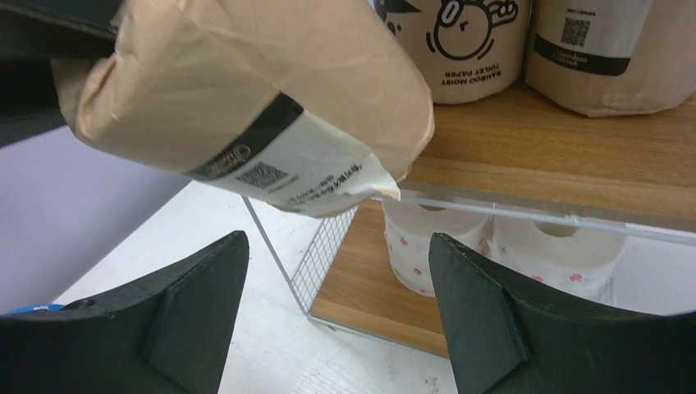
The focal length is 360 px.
Q1. Name the object, the bottom board at x=364, y=301 or the printed tan roll at x=612, y=53, that is farther from the gripper's fingertips.
A1. bottom board

Q2. Tell me whether the white roll at x=566, y=256 is left or right of the bottom board at x=364, y=301 in the image.
A2. right

Q3. Relative to the white roll at x=566, y=256, is the printed tan roll at x=612, y=53 up or down in the image?
A3. up

Q4. For the white roll at x=566, y=256 to reach the printed tan roll at x=612, y=53, which depth direction relative to the camera is needed: farther or closer?
A4. closer

